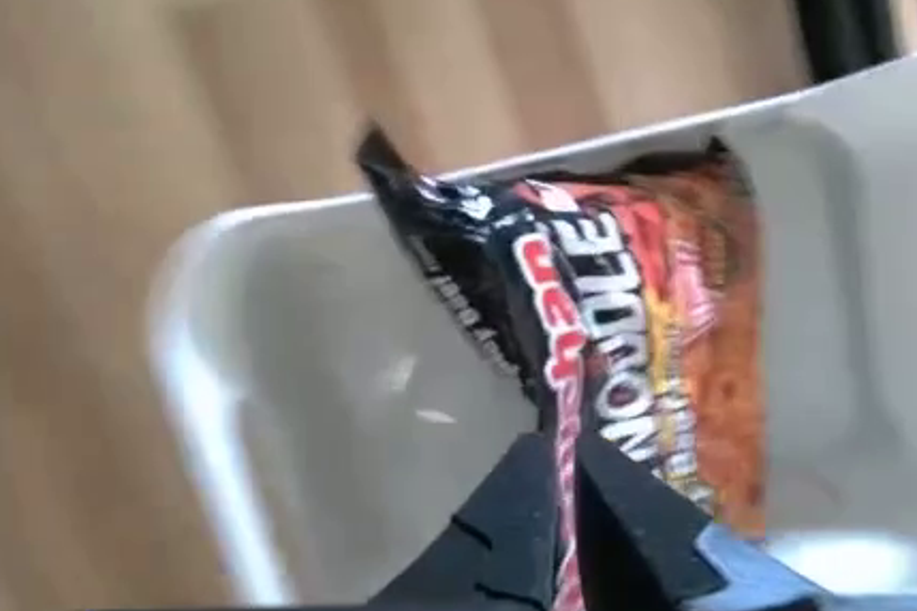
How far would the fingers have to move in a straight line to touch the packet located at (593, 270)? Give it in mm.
About 60 mm straight-line.
